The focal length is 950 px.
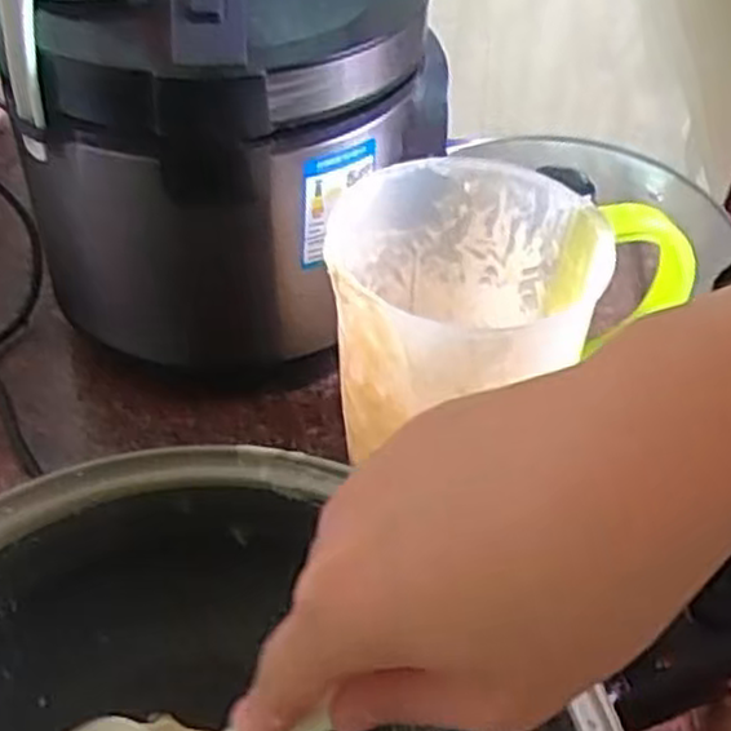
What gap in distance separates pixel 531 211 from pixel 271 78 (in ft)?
0.481

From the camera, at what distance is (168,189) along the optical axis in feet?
1.480

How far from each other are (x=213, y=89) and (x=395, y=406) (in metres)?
0.162

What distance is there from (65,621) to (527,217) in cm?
28.9

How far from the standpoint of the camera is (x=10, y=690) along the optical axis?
1.250ft

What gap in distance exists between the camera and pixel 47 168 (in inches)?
18.32

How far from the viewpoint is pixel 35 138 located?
1.481 ft

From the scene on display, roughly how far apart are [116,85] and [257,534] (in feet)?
0.674

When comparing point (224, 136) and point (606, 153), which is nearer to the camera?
point (224, 136)

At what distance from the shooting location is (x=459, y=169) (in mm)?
478

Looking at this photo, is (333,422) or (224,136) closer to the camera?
(224,136)

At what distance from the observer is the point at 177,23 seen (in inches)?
16.68

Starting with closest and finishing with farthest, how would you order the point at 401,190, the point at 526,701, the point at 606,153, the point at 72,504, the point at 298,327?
the point at 526,701
the point at 72,504
the point at 401,190
the point at 298,327
the point at 606,153

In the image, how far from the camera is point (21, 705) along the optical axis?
38.0cm

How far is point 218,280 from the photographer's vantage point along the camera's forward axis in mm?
499

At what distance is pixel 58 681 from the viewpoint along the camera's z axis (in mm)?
390

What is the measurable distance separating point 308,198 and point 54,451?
0.211 meters

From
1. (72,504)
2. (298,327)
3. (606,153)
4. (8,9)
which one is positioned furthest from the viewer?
(606,153)

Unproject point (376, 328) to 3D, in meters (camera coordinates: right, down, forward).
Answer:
(0.005, -0.016, 0.411)

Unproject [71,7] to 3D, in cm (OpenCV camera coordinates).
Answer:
(-14.4, -17.6, 46.3)

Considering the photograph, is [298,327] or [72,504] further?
[298,327]

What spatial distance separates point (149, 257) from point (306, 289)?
84mm

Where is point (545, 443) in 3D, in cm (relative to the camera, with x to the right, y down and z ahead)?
(3.7, 1.6, 19.4)
